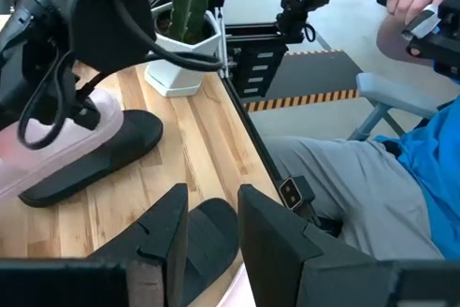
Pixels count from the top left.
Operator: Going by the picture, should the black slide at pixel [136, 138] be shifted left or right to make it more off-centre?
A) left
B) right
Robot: A)
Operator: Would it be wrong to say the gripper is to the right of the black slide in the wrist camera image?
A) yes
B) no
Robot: B)
